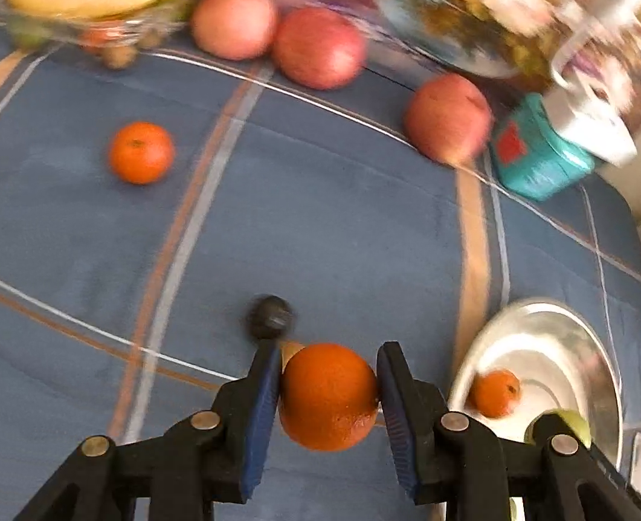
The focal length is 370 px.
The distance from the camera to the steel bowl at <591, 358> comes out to 26.4 cm.
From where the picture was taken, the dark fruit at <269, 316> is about 19.1 cm away.
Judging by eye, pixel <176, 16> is 23.7 cm from the camera.
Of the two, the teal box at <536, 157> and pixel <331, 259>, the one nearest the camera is pixel <331, 259>.
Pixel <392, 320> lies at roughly 23.3 cm from the camera.
